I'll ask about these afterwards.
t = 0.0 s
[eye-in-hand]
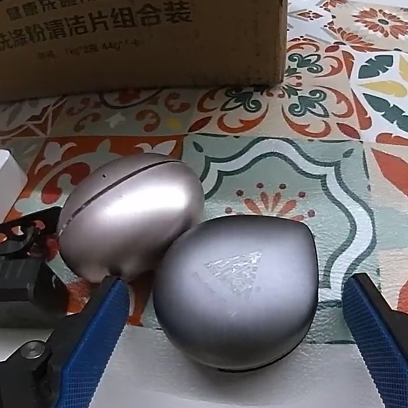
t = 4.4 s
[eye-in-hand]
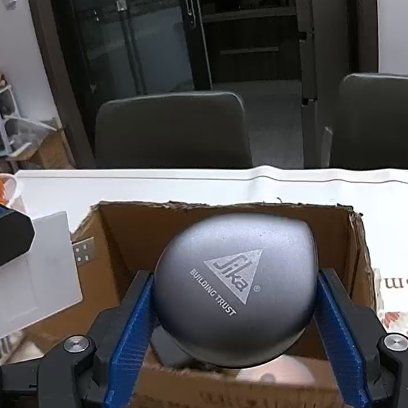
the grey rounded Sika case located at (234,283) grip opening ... 5cm
